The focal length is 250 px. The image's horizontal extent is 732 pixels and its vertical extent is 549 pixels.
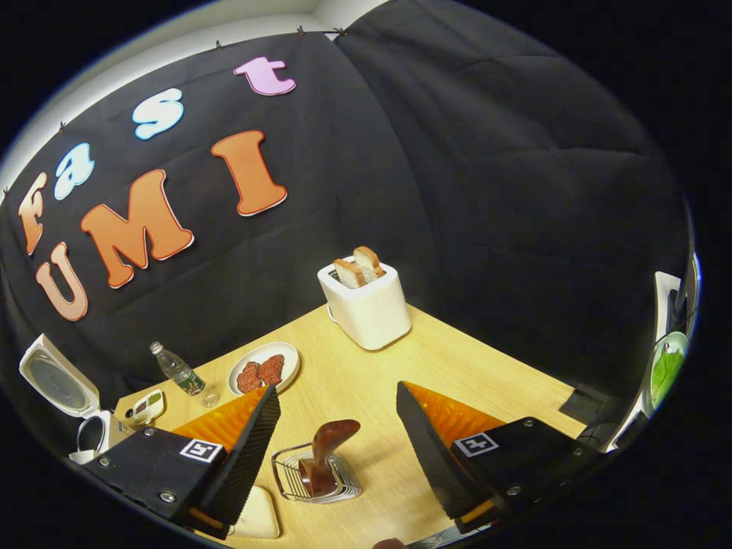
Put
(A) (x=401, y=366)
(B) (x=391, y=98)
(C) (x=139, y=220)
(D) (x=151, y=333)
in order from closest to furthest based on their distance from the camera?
(A) (x=401, y=366) → (C) (x=139, y=220) → (D) (x=151, y=333) → (B) (x=391, y=98)

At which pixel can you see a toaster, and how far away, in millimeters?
(366, 301), 420 millimeters

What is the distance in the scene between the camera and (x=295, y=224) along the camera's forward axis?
0.723m

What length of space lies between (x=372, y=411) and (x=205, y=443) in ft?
1.101

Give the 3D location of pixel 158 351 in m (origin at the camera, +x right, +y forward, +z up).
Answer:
(-0.430, 0.349, -0.187)

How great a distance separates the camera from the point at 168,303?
58.2cm

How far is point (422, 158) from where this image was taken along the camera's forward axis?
28.63 inches

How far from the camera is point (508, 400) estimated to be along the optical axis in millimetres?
263

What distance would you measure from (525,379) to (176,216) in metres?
0.921

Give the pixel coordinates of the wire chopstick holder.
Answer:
(316, 475)

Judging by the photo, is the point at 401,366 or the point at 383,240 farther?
the point at 383,240

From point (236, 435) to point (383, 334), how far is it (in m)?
0.397

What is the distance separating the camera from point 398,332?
472 millimetres

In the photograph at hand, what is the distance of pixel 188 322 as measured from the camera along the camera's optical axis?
0.627 m

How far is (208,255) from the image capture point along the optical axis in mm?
619

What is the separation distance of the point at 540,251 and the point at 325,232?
2.174 feet

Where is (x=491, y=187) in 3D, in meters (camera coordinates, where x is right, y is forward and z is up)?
(0.364, 0.588, 0.275)

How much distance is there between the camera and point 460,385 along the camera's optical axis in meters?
0.327

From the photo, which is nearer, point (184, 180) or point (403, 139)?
point (184, 180)
